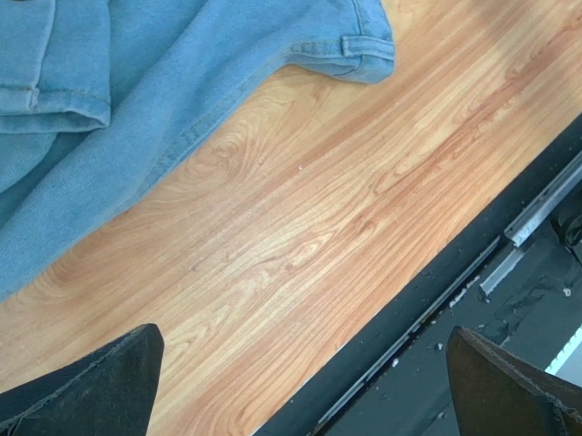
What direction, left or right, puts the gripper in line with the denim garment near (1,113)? Left.
